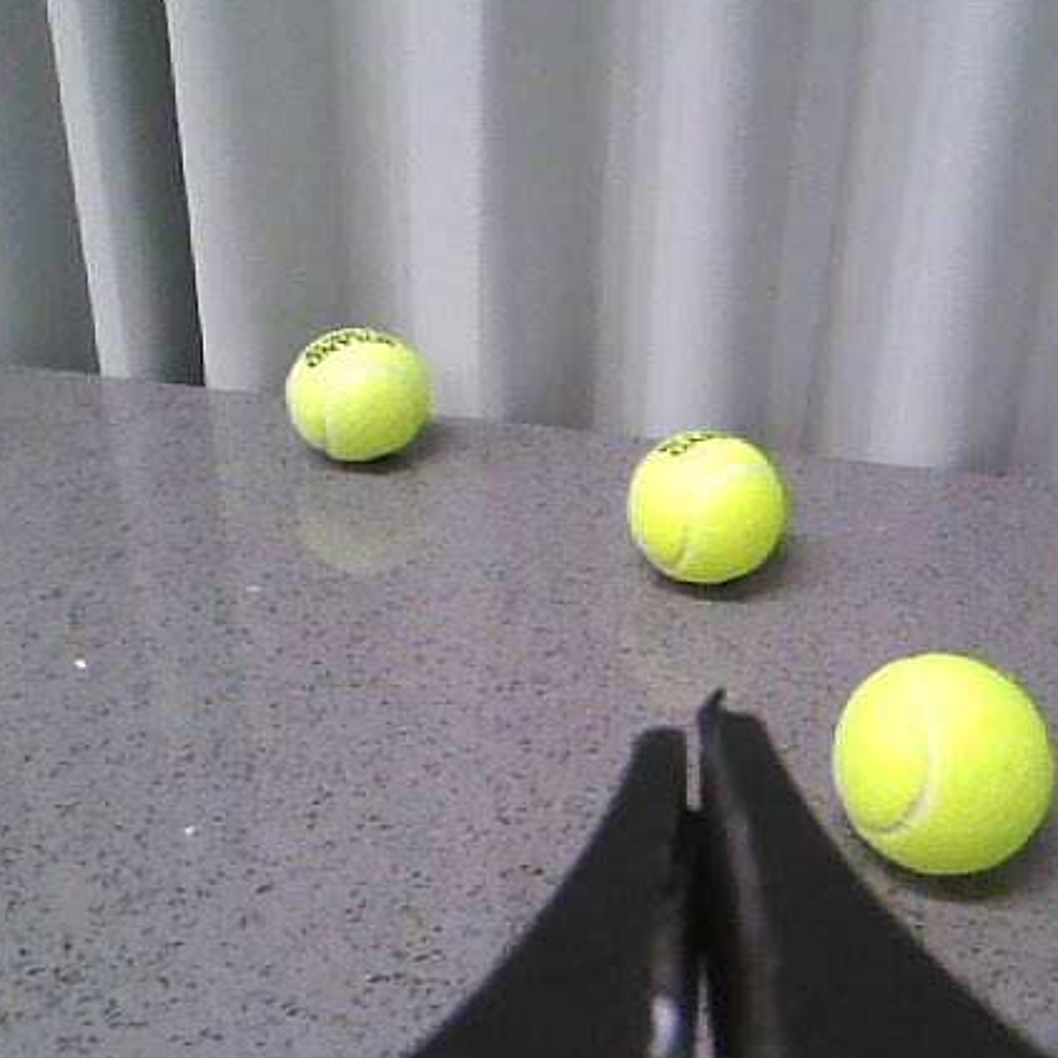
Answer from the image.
what depth is the ball at
I need it in m. Round it. Number only.
0.36

Across, is the ball bigger than 0.044 meters? Write 1 for yes and 0 for no.
1

